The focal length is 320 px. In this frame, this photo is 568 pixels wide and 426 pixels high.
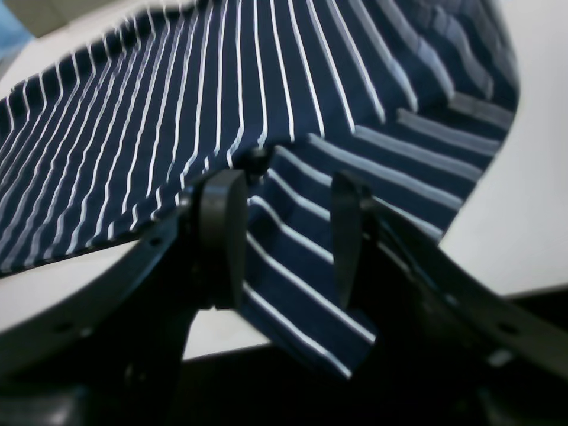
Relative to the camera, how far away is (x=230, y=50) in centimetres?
44.4

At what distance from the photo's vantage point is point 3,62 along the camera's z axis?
724 millimetres

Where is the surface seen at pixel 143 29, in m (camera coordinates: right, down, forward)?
(-0.239, -0.314, 0.569)

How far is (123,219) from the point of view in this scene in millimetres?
327

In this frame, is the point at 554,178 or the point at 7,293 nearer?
the point at 554,178

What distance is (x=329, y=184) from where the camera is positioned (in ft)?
0.876

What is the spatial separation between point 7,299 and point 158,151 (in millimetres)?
201

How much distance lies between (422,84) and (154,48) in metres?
0.429

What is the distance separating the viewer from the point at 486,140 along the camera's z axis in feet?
0.827

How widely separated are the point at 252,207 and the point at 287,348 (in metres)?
0.112

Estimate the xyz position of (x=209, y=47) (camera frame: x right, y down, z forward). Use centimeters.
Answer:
(-10.5, -23.5, 46.8)

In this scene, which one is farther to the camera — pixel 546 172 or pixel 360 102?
pixel 360 102

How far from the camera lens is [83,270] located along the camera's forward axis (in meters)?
0.313

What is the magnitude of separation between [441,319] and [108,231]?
332mm

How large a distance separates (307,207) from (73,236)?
24.7 cm

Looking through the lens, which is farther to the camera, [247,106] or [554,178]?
[247,106]

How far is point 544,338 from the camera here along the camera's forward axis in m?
0.049

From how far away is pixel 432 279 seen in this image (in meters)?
0.065

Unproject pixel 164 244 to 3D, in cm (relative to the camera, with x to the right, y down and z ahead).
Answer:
(-3.0, 0.8, 8.4)

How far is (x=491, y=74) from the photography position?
0.285 metres

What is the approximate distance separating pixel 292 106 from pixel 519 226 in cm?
23.3
